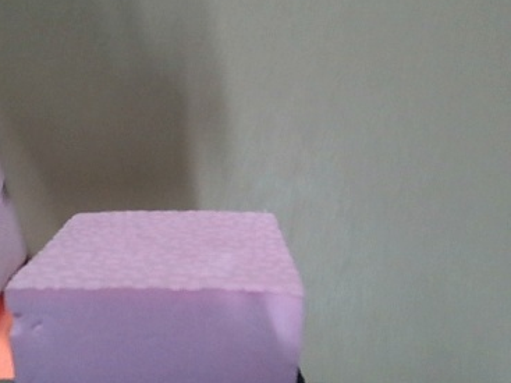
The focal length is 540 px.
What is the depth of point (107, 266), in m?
0.119
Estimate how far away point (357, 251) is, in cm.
25.5
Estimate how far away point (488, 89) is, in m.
0.241
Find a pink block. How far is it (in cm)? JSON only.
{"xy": [158, 333], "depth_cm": 10.8}
